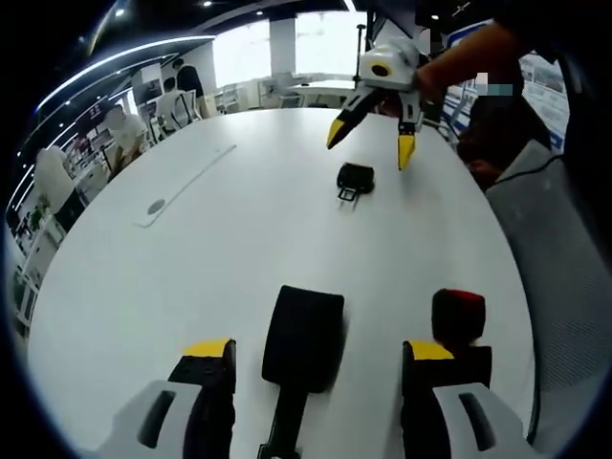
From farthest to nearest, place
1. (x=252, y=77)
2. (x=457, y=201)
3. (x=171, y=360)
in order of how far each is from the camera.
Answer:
(x=252, y=77) > (x=457, y=201) > (x=171, y=360)

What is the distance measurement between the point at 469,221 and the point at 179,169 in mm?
593

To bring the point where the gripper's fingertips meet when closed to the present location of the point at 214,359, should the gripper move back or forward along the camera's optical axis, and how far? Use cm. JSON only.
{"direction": "back", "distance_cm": 3.7}

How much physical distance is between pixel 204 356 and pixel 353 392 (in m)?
0.11

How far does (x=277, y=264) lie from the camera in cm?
20.2

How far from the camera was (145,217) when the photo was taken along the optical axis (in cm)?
26.5

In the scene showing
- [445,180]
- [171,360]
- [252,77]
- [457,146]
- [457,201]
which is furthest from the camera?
[252,77]

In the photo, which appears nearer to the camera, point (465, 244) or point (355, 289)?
point (355, 289)

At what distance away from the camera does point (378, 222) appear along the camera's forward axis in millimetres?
241

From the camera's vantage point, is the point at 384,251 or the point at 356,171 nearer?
the point at 384,251

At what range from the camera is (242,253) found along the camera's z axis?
0.693 feet

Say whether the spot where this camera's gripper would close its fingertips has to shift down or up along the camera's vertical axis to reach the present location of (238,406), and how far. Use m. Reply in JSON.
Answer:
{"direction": "down", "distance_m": 0.067}

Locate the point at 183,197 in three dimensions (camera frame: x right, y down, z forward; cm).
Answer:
(-23.5, -8.5, 29.4)

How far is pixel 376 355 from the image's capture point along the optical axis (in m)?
0.14

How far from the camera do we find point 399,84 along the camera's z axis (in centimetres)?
19.6

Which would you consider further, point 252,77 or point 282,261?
point 252,77

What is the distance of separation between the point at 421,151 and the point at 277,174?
350mm

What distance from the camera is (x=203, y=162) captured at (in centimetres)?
38.5

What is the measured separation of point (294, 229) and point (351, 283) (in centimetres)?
9.2

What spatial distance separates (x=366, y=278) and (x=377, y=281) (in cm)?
1.1

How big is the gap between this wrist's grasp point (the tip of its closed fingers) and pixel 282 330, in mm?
30

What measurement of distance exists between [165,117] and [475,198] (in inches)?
124.15

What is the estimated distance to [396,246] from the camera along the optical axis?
21.5 cm

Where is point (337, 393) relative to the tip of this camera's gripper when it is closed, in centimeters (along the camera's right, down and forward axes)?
(1.2, 5.3, 0.7)

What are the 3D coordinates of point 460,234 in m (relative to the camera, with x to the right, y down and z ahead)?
(0.197, -0.015, 0.227)

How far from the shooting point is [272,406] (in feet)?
0.38

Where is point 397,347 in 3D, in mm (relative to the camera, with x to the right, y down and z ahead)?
(67, 85, 144)
